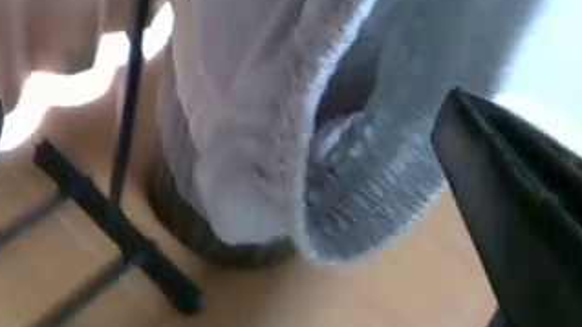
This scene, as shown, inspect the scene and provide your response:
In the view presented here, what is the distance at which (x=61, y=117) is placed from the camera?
979 mm

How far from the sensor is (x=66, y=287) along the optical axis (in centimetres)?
84.9

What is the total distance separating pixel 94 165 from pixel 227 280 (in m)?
0.292

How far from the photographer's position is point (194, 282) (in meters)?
0.925

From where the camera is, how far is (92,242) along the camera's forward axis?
2.967ft

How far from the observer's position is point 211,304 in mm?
912

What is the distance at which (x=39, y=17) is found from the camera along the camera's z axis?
0.782 meters

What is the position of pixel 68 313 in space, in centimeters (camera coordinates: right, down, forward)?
(-32.2, 21.9, 82.8)

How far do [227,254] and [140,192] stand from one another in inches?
7.27

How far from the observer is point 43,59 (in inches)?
33.31

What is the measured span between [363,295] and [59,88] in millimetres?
596

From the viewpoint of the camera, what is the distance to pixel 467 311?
1072 millimetres

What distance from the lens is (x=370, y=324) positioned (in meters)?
0.982

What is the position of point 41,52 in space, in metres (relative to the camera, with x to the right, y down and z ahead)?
(-0.371, -0.167, 0.831)

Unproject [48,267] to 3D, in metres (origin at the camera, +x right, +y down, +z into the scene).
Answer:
(-0.366, 0.159, 0.856)
